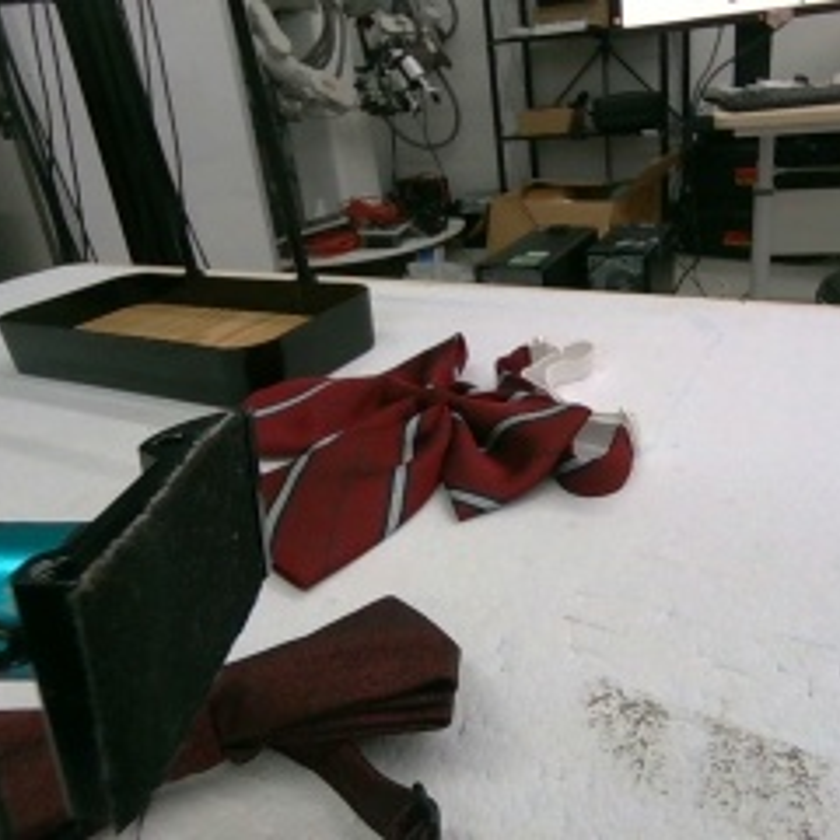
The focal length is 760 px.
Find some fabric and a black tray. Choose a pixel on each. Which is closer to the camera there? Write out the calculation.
Fabric: at (393, 432), depth: about 28.2 cm
Black tray: at (166, 369), depth: about 35.2 cm
Depths: 28.2 < 35.2
Answer: fabric
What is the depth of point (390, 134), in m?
3.551
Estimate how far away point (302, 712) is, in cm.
14.8
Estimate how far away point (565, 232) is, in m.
1.891
